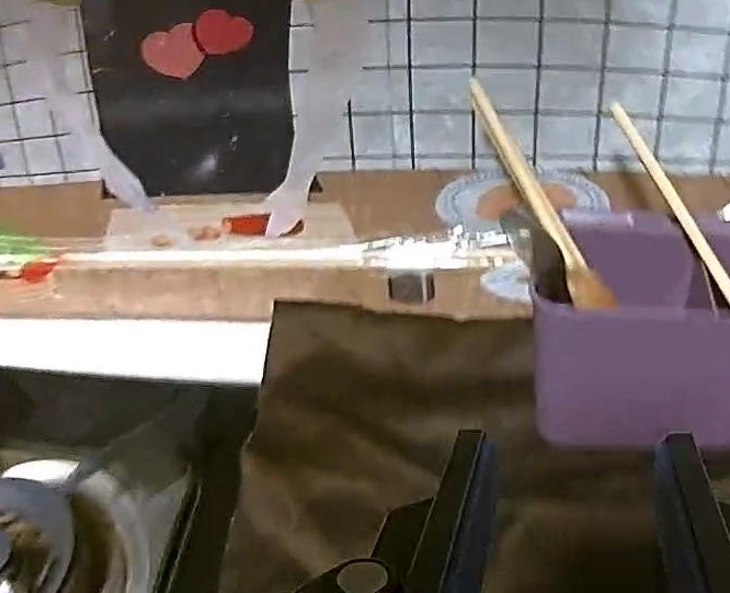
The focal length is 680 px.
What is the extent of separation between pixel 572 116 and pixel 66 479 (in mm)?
397

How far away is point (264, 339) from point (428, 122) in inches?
7.77

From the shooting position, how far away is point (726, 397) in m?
0.320

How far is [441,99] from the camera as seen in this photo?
415mm

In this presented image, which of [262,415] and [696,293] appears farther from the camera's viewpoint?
[262,415]

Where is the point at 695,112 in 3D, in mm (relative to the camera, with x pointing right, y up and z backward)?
(208, 120, -384)

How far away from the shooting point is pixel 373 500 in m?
0.347

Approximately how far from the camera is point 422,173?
1.465 ft

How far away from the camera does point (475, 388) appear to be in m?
0.417

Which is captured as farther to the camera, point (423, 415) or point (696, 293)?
point (423, 415)

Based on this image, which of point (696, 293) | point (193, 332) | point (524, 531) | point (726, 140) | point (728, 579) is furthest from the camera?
point (193, 332)

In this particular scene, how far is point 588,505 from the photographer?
32.9cm

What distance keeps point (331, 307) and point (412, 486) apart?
0.152 meters

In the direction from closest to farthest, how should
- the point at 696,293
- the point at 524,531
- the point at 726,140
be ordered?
the point at 524,531 < the point at 696,293 < the point at 726,140

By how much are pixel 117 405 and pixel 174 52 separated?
9.45 inches

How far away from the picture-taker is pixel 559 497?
337mm

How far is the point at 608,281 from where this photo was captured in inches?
14.72

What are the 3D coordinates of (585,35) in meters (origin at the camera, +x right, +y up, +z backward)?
(0.128, 0.160, -0.373)

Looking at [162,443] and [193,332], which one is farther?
[193,332]

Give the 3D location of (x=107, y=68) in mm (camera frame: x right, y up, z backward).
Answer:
(-194, 155, -444)

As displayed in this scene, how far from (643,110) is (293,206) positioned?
9.80 inches

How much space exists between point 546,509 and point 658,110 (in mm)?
257

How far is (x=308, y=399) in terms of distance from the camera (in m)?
0.414
